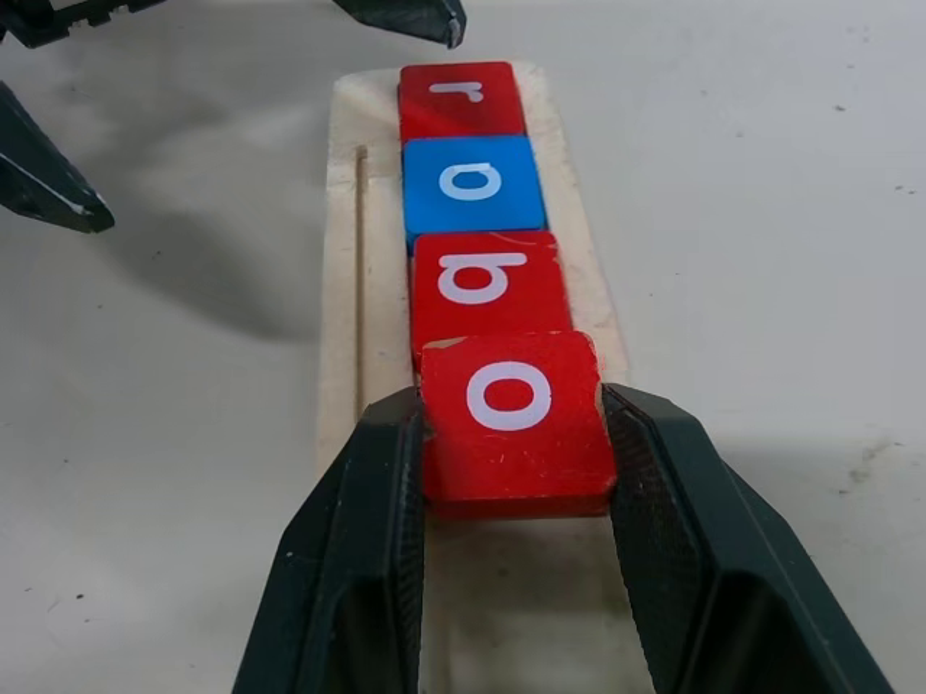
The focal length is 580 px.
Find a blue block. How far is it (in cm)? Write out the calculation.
Location: (468, 184)
Edges: (404, 195), (537, 175)
Apparent size = √((537 - 404)² + (195 - 175)²) = 134 px
True size ≈ 3.1 cm
Depth = focal length · true size / apparent size = 580 · 3.1 / 134 = 13.4 cm
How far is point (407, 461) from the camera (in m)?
0.07
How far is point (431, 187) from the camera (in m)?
0.13
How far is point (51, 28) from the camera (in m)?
0.16
